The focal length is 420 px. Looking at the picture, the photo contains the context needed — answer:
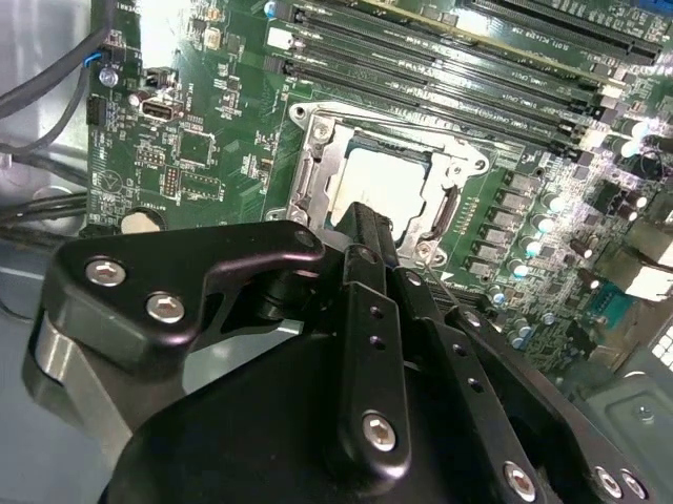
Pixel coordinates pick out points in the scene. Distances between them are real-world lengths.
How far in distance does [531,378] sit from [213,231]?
0.09 meters

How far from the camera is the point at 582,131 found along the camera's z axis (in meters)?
0.19

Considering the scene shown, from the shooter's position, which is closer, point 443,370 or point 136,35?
point 443,370

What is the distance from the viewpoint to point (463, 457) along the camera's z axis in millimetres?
70

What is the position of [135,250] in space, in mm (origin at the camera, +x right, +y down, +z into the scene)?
(-38, 0, 78)

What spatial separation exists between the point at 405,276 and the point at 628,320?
0.19 meters

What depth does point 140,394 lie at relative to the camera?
0.07 meters

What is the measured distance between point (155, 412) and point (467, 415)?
53 millimetres

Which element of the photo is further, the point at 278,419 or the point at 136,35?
the point at 136,35

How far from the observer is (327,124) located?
0.649 feet

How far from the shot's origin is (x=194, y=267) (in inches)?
3.23

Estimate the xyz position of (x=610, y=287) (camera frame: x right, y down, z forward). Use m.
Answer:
(0.164, 0.022, 0.246)

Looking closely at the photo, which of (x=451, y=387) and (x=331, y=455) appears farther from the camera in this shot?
(x=451, y=387)

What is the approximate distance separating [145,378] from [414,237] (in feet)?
0.57

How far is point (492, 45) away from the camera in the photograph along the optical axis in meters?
0.19

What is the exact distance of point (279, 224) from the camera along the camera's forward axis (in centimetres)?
11.2

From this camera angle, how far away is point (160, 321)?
0.219ft
